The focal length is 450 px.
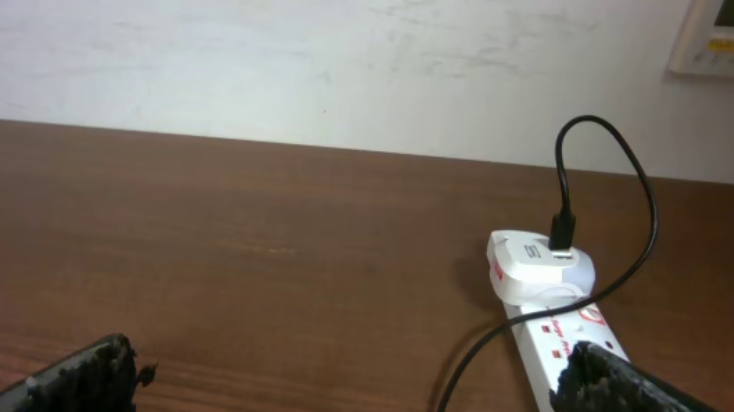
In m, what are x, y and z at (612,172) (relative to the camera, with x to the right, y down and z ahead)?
(0.334, -0.046, 0.619)

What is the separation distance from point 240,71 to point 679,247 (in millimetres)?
546

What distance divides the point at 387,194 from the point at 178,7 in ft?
1.16

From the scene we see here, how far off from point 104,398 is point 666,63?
651mm

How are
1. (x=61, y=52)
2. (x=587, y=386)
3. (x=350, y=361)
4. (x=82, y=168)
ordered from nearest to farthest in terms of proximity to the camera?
(x=587, y=386) → (x=350, y=361) → (x=82, y=168) → (x=61, y=52)

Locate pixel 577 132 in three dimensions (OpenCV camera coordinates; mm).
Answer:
(277, -97, 597)

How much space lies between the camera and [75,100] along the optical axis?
2.020ft

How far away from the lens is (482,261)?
425 millimetres

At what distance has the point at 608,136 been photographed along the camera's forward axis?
597 mm

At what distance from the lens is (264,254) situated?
41.0 cm

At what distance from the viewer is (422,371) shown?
30.9 cm

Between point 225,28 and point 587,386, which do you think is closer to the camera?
point 587,386

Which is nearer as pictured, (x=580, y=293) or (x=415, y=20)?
(x=580, y=293)

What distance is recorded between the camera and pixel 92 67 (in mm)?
591

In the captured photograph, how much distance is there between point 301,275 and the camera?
1.273 ft

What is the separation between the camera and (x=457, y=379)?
0.997ft

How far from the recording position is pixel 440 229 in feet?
1.53

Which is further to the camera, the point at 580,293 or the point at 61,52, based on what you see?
the point at 61,52

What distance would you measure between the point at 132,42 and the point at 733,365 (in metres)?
0.70

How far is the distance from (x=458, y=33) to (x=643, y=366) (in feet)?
1.32

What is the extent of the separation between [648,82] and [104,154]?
2.261 feet

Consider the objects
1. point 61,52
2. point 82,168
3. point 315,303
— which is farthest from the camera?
point 61,52

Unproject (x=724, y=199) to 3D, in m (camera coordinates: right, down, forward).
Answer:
(0.446, -0.009, 0.570)
